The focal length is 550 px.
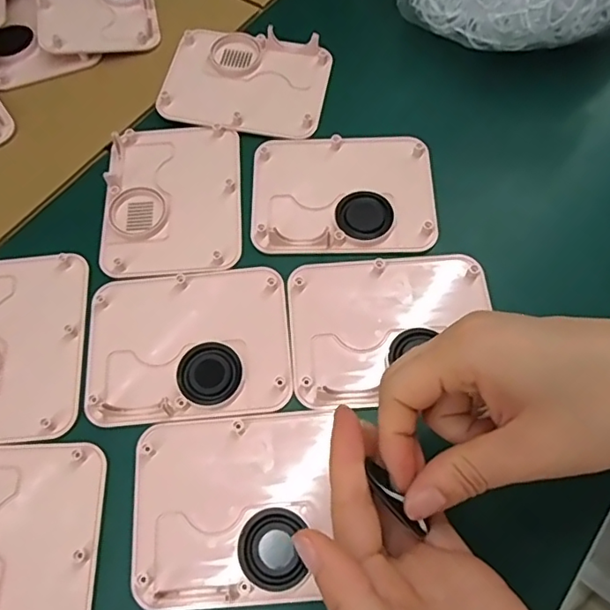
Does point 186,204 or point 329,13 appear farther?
point 329,13

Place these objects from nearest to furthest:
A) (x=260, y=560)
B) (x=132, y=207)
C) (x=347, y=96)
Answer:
(x=260, y=560), (x=132, y=207), (x=347, y=96)

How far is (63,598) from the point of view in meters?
0.284

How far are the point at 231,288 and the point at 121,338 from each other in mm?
77

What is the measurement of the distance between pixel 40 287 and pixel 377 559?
27.6 centimetres

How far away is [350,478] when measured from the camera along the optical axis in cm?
23.2

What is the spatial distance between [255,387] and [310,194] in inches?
5.79

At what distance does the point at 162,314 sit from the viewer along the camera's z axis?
1.160ft

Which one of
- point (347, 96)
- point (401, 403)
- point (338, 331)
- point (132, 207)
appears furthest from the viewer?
point (347, 96)

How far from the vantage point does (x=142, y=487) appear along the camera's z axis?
30.6 cm

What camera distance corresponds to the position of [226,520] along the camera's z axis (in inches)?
11.87

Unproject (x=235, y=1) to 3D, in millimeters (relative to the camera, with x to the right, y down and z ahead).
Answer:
(-61, -266, 475)

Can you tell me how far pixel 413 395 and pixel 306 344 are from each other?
12.4 cm

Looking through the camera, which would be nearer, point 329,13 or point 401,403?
point 401,403

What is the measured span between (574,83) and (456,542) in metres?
0.366

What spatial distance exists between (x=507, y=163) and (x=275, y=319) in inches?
8.34

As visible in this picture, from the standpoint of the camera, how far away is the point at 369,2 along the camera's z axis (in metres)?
0.474

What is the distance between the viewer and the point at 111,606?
0.283m

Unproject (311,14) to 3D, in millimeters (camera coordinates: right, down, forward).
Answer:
(5, -246, 462)

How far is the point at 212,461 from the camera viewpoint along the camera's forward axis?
31.3 cm

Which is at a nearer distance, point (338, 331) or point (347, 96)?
point (338, 331)

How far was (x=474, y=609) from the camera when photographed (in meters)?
0.211

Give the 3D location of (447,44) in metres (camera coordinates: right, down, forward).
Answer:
(0.112, -0.206, 0.437)
